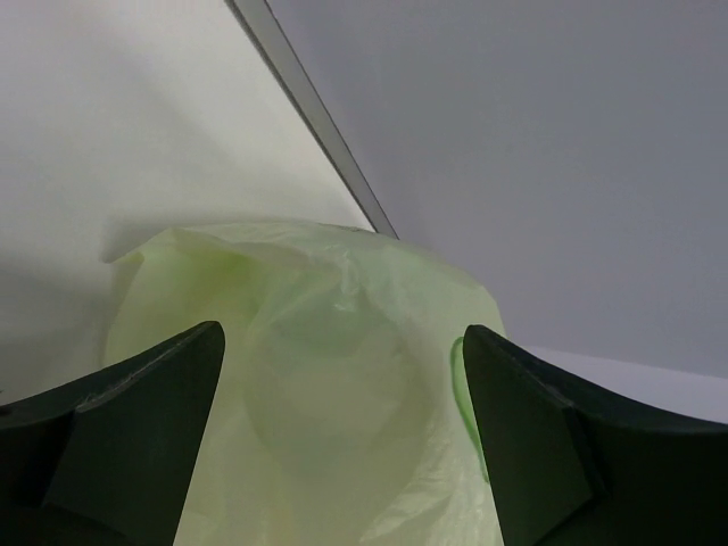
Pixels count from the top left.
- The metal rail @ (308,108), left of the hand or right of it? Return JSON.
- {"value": "left"}
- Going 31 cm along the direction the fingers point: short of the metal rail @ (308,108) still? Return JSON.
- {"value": false}
